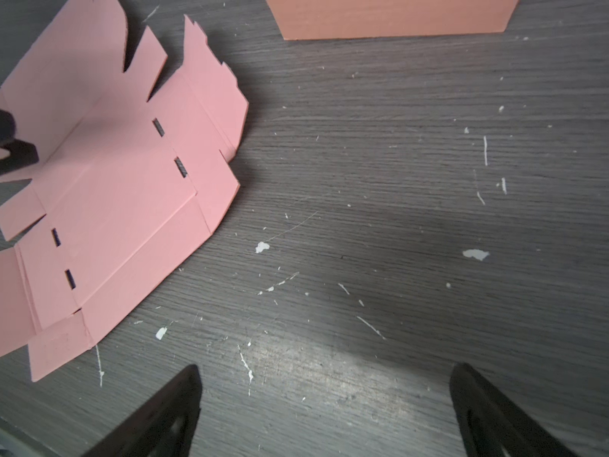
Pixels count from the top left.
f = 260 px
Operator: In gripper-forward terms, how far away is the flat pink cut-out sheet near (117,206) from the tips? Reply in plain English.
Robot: The approach depth from the fingertips to the flat pink cut-out sheet near (117,206) is about 15.2 cm.
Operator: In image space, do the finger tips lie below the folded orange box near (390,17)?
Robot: Yes.
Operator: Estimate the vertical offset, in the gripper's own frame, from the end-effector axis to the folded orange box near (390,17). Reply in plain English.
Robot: In the end effector frame, the vertical misalignment between the approach axis and the folded orange box near (390,17) is 12.7 cm up.
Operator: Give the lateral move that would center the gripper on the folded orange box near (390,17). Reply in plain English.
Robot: To line the gripper up with the folded orange box near (390,17), it needs to move 4.2 cm right.
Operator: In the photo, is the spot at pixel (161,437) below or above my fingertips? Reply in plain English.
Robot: In the photo, the spot at pixel (161,437) is below the fingertips.
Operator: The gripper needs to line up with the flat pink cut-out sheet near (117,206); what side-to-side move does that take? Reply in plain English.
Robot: The lateral shift required before the jaws line up with the flat pink cut-out sheet near (117,206) is 18.4 cm left.
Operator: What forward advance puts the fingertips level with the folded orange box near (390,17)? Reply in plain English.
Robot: Counting only the direction the gripper points, the folded orange box near (390,17) is ahead of the jaw tips by 13.6 cm.
